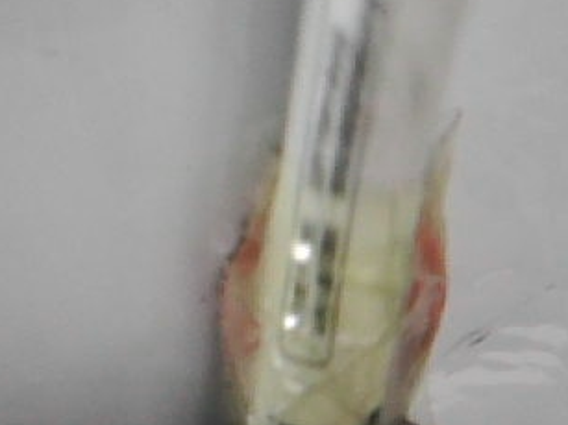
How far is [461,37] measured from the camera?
4.24 inches

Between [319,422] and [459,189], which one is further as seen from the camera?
[459,189]

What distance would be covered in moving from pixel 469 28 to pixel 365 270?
37 mm

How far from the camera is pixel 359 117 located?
0.298ft

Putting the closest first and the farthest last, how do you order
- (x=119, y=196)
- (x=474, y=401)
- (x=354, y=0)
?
(x=354, y=0) → (x=119, y=196) → (x=474, y=401)

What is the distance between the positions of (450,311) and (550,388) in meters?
0.024

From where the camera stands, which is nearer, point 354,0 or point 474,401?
point 354,0

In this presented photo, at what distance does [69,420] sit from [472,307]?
0.191ft

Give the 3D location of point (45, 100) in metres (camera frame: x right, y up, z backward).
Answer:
(-0.027, 0.013, -0.105)

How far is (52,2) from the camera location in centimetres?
10.1

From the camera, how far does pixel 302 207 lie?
0.094 metres

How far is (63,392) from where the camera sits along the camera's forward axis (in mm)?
120

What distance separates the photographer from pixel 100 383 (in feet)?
0.397

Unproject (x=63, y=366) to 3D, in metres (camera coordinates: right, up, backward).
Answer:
(-0.029, -0.020, -0.119)

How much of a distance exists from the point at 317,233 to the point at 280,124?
0.021m

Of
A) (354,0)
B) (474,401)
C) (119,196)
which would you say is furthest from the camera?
(474,401)

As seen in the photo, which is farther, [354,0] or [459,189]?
[459,189]

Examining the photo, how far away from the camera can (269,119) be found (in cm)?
11.0

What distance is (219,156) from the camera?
0.111 m

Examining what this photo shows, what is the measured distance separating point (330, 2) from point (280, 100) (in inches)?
0.80

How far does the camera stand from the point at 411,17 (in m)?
0.094

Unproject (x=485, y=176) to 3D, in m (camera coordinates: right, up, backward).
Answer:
(0.027, 0.005, -0.122)
